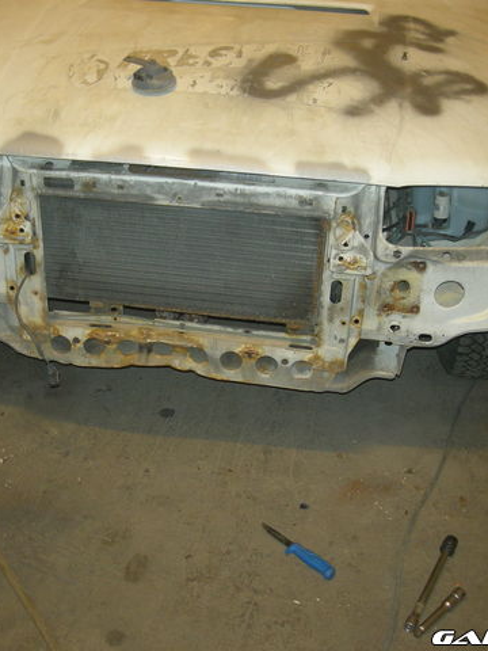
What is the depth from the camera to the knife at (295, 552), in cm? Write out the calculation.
Edge pixels: (262, 526), (335, 575)
Real size across the view ≈ 18.5 cm
Size in pixels = √((335 - 262)² + (575 - 526)²) = 88 px
Focal length ≈ 880 px
Distance from the camera = focal length · real size / size in pixels = 880 · 18.5 / 88 = 185.0 cm
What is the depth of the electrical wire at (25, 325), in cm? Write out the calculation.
Edge pixels: (25, 270), (46, 363)
Real size across the view ≈ 22.8 cm
Size in pixels = √((46 - 25)² + (363 - 270)²) = 95 px
Distance from the camera = focal length · real size / size in pixels = 880 · 22.8 / 95 = 211.2 cm
